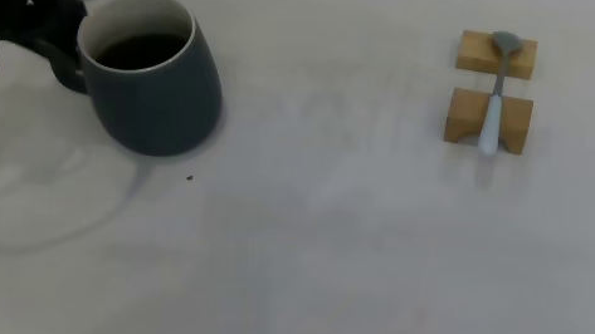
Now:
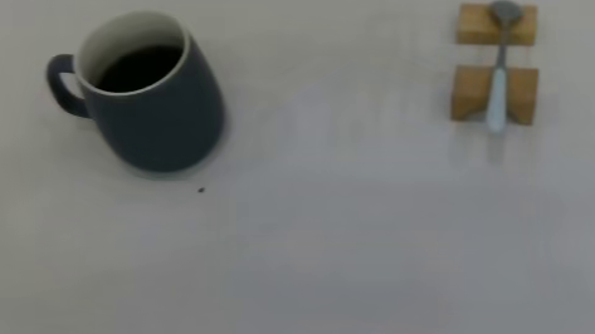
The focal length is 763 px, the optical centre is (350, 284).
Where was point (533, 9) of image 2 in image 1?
[533, 44]
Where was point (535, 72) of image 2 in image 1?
[530, 103]
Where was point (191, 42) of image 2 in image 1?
[197, 31]
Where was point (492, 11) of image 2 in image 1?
[493, 41]
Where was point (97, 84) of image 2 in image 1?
[97, 59]
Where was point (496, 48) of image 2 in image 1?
[494, 76]
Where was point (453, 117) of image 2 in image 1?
[446, 138]
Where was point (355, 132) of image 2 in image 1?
[348, 140]
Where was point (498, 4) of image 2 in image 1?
[500, 35]
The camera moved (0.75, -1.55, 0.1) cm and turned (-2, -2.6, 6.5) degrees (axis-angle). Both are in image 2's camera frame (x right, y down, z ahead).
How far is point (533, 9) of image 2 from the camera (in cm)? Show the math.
Match in image 1: (533, 44)
Lens distortion: small
With the camera's turn undone = (533, 44) rotated by (2, 2.6, -6.5) degrees = (542, -10)
Disparity in y = -10 − 9 = -19 px
Pixels from centre = -10 − 284 = -294 px
Depth = (focal length × move down − pixels from centre × move ahead) ÷ disparity = (763 × (-1.55) − (-294) × 0.1) ÷ (-19) = (-1182.65 − (-29.4)) ÷ (-19) = -1153.25 ÷ (-19) = 60.7 cm
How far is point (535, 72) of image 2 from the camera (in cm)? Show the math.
Match in image 1: (530, 103)
Lens distortion: small
With the camera's turn undone = (530, 103) rotated by (2, 2.6, -6.5) degrees = (545, 51)
Disparity in y = 51 − 72 = -21 px
Pixels from centre = 51 − 284 = -233 px
Depth = (focal length × move down − pixels from centre × move ahead) ÷ disparity = (763 × (-1.55) − (-233) × 0.1) ÷ (-21) = (-1182.65 − (-23.3)) ÷ (-21) = -1159.35 ÷ (-21) = 55.2 cm
